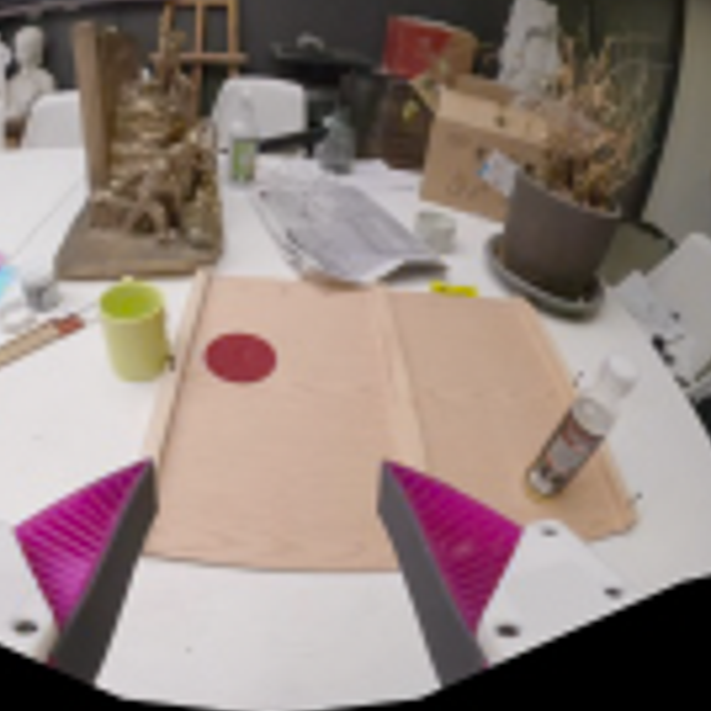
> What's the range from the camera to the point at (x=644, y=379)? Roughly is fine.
around 28 inches
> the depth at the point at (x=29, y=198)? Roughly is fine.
around 31 inches
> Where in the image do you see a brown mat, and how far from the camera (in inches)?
(x=368, y=405), 22 inches
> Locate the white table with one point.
(x=262, y=639)
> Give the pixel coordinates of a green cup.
(x=140, y=331)
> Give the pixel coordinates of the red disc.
(x=241, y=363)
